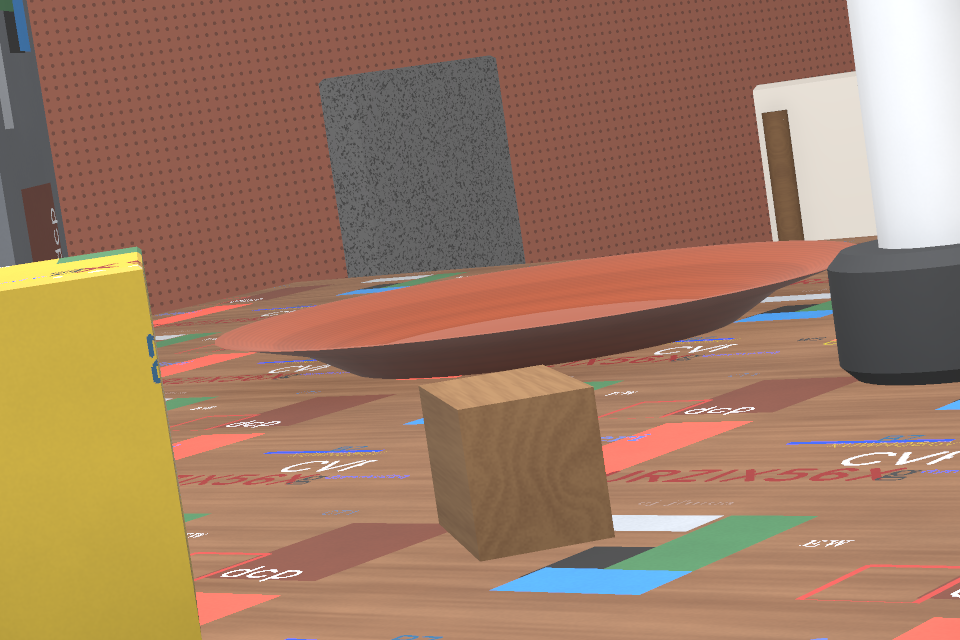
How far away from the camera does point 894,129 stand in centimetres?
64.9

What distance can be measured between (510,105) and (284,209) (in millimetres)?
556

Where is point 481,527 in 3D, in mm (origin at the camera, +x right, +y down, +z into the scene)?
(0, 42, 496)

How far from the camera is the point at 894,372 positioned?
644 mm

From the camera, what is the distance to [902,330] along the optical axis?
25.22 inches

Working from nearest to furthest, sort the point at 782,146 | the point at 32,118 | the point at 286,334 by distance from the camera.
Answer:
the point at 32,118 → the point at 286,334 → the point at 782,146

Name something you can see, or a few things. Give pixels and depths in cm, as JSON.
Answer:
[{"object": "plate", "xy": [538, 307], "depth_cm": 94.0}]

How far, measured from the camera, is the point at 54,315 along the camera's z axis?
17.62 inches

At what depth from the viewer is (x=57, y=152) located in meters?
4.320

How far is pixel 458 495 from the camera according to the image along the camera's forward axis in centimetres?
51.1

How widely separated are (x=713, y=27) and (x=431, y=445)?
4.680 metres

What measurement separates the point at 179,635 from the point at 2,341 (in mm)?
63

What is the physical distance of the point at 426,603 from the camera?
1.525 ft

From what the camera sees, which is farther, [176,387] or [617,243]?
[617,243]

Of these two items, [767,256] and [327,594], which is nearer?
[327,594]

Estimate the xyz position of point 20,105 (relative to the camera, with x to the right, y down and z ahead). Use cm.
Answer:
(-13.3, -6.2, 71.3)

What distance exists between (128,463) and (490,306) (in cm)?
49.9

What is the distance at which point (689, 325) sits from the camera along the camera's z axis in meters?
0.807
